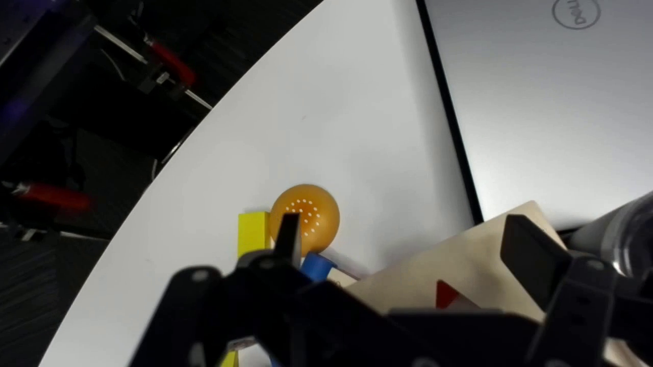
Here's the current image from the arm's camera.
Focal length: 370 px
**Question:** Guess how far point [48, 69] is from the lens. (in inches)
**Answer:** Roughly 12.5 in.

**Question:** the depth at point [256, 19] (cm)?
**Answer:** It's roughly 135.3 cm from the lens.

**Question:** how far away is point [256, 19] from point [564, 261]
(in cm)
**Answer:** roughly 142.0 cm

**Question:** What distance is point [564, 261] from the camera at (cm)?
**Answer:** That's 12.3 cm.

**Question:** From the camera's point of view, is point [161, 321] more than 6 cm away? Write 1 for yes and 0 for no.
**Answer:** 1

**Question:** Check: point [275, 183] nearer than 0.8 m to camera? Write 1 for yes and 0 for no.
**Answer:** 1

